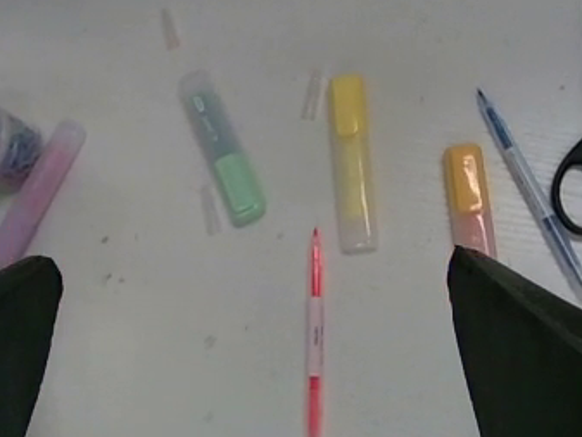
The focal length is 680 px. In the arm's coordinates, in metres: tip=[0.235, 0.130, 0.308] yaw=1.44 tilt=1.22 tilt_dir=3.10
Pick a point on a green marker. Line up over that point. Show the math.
Green marker: at (232, 170)
Spot straight below the gripper: (394, 360)
Error right in the picture ≈ -0.097 m
Error up in the picture ≈ 0.125 m
Picture right, in the arm's axes = (cos(yaw), sin(yaw)) = (cos(1.44), sin(1.44)) = (0.130, 0.991)
Picture up, in the arm's axes = (-sin(yaw), cos(yaw)) = (-0.991, 0.130)
Move = error right × picture right + error up × picture up = -0.097 × (0.130, 0.991) + 0.125 × (-0.991, 0.130) = (-0.136, -0.080) m
Goal = tip + move = (0.235, 0.130) + (-0.136, -0.080) = (0.099, 0.050) m
Distance to move = √((-0.136)² + (-0.080)²) = 0.158 m
Lined up before the move (within 0.02 m)? 0.158 ≥ 0.02, so no
